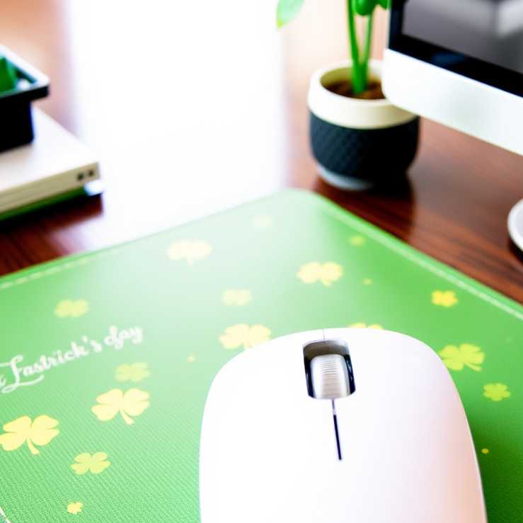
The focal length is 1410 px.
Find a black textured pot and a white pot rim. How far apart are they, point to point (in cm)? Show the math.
Black textured pot: pixel (358, 133), depth ≈ 78.6 cm
White pot rim: pixel (352, 105), depth ≈ 78.0 cm
Gap across the image ≈ 1.5 cm
Depth gap = 78.6 - 78.0 = 0.6 cm
Distance = sqrt(gap across the image^2 + depth gap^2) = sqrt(1.5^2 + 0.6^2) = 1.6 cm
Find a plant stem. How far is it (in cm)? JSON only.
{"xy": [354, 55], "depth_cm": 78.9}
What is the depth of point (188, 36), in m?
0.99
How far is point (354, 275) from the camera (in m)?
0.73
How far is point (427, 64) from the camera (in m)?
0.75
